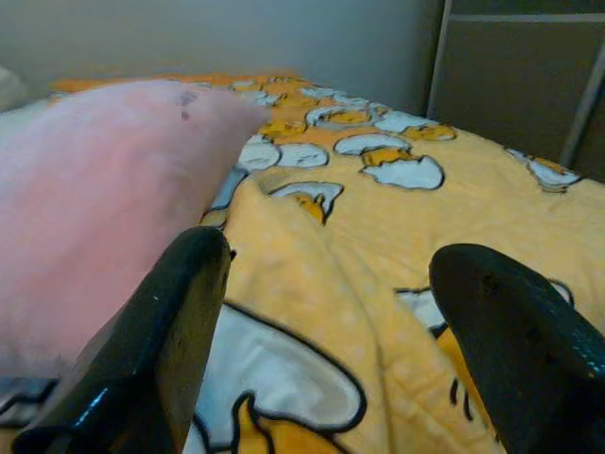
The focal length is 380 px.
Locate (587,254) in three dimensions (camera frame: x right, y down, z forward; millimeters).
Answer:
(314, 36, 421)

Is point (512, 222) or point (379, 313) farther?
point (512, 222)

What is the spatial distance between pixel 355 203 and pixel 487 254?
0.41 m

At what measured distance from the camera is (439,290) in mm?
104

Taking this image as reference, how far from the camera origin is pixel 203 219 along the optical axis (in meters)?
0.38

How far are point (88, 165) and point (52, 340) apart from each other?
123 millimetres

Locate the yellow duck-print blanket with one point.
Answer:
(378, 274)

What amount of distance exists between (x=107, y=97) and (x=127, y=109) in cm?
3.9

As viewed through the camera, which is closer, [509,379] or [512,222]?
[509,379]

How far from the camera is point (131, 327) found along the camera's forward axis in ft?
0.20

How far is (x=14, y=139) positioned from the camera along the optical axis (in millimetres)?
304

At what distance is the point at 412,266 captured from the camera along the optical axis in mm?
391

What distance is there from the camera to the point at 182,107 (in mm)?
365

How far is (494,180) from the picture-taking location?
561 mm

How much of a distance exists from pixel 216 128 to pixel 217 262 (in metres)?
0.32

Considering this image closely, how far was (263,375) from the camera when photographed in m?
0.27

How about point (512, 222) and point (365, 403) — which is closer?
point (365, 403)

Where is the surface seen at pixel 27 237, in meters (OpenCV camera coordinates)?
(-0.166, 0.009, 0.234)
